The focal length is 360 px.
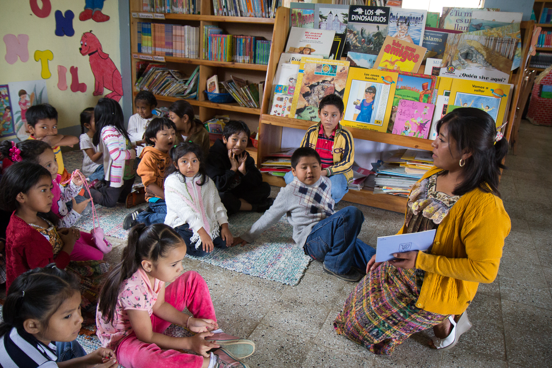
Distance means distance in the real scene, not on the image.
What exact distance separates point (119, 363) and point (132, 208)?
1.57 metres

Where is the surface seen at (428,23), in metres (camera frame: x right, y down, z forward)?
(1.20, -1.26, 2.82)

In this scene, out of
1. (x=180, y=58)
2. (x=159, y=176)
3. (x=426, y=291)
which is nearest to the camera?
(x=426, y=291)

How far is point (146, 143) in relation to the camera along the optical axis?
2582mm

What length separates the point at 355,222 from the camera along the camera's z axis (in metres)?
1.96

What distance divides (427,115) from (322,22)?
3.94ft

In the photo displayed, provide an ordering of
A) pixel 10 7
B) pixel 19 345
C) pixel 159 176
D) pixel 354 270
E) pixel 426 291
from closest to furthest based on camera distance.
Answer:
pixel 19 345 → pixel 426 291 → pixel 354 270 → pixel 159 176 → pixel 10 7

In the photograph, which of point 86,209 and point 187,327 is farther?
point 86,209

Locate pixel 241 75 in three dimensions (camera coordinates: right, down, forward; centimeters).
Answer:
(-38, -119, 396)

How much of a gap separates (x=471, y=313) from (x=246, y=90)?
275 centimetres

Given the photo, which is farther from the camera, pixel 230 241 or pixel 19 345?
pixel 230 241

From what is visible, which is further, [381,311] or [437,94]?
[437,94]

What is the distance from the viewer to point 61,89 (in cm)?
362

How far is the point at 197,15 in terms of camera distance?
3.61 meters

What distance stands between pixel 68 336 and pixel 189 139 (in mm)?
2075

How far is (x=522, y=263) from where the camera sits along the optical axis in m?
2.33

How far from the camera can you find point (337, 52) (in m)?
3.07

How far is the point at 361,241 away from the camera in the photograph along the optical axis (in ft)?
6.88

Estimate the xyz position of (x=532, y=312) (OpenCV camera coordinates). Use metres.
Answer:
(1.33, 0.67, 1.86)

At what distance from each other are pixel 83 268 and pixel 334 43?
2.53 metres

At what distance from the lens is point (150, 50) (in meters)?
4.05

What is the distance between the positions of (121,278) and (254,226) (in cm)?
105

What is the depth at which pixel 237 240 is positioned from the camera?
2271 millimetres
